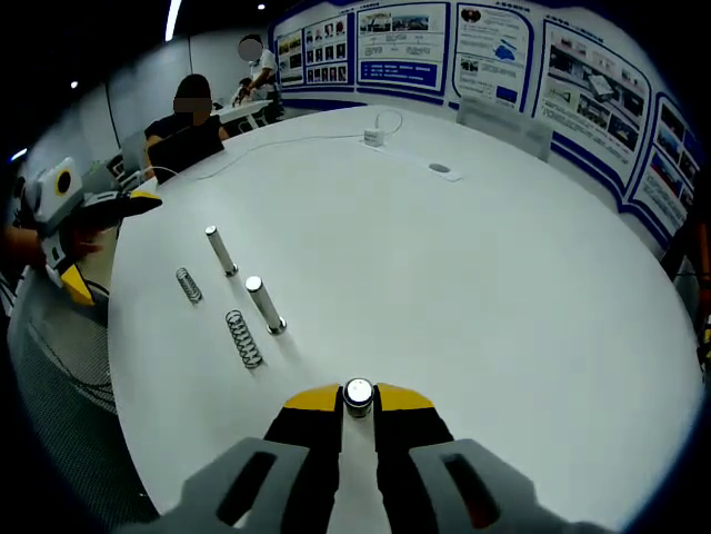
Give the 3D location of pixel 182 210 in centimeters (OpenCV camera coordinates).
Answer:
(-31.5, -11.5, 31.8)

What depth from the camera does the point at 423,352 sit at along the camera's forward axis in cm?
17.0

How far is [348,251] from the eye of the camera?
0.794 feet

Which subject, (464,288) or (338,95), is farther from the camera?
(338,95)

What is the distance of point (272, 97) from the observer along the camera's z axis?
5.987 feet

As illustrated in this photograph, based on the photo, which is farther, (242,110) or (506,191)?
(242,110)

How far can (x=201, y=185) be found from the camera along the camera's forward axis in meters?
0.380

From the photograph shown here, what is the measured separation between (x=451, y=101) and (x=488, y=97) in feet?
1.246

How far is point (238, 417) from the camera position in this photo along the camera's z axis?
0.131 meters

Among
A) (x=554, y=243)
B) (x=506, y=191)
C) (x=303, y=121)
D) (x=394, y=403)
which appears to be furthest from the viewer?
(x=303, y=121)

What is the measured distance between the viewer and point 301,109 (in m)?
3.253

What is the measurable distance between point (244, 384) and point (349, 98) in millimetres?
3291

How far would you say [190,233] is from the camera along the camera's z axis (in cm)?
27.3

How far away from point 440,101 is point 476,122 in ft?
4.572

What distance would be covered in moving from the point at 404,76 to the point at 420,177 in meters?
2.318

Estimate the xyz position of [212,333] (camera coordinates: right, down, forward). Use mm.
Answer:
(-132, 52, 176)

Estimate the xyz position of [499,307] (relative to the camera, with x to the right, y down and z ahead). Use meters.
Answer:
(0.135, 0.031, 0.196)

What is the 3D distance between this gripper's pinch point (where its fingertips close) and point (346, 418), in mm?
40

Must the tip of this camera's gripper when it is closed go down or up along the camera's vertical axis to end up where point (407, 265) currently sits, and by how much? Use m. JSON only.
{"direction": "up", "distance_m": 0.072}

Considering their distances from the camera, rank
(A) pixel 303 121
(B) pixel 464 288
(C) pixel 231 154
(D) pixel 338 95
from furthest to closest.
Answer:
(D) pixel 338 95 → (A) pixel 303 121 → (C) pixel 231 154 → (B) pixel 464 288

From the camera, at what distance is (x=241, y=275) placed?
22.0cm

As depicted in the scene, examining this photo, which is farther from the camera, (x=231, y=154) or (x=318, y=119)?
(x=318, y=119)

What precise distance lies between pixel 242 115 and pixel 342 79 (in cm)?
153.6

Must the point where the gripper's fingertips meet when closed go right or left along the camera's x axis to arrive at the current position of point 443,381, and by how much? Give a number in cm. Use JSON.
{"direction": "right", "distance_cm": 5.9}

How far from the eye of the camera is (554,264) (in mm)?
236

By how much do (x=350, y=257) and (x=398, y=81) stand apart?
8.467 ft

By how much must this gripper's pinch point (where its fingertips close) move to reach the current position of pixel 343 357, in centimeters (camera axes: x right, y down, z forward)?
(-1.6, 0.0, 4.3)
